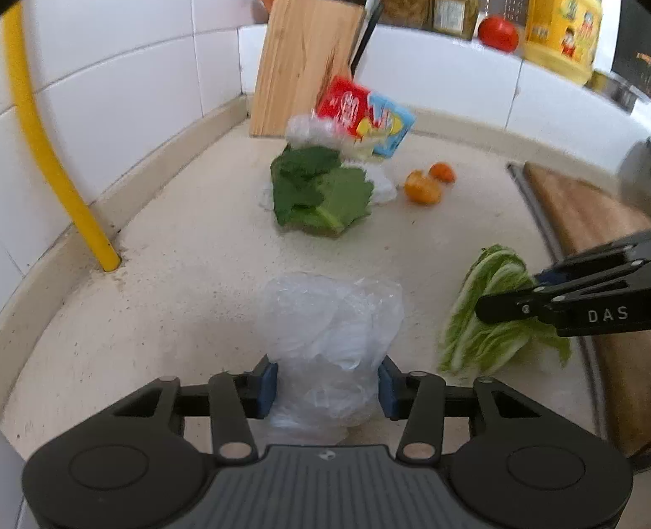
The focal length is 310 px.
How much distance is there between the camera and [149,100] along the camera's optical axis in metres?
0.276

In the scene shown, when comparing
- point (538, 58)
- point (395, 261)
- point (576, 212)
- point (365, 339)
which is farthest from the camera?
point (538, 58)

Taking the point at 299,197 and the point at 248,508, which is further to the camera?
the point at 299,197

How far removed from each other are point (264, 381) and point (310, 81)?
36.4 cm

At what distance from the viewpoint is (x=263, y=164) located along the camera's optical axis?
13.95 inches

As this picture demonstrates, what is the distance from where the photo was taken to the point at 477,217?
0.292 m

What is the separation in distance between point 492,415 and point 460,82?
1.578 feet

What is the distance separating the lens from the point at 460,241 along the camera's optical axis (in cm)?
26.1

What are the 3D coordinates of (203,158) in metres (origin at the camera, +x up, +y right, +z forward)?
(0.141, -0.159, 0.372)

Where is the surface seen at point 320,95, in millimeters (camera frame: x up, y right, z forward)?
(215, -6, 356)

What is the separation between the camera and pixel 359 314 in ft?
0.472

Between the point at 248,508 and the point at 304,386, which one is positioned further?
the point at 304,386

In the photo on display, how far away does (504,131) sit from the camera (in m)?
0.406

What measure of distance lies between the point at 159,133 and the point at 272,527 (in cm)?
38.9

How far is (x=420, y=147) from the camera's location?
40.8cm

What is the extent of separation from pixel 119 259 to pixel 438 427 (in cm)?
27.2

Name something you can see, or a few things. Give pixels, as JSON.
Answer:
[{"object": "crumpled clear plastic bag", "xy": [330, 326]}]

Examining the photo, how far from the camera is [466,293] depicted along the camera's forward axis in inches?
7.65
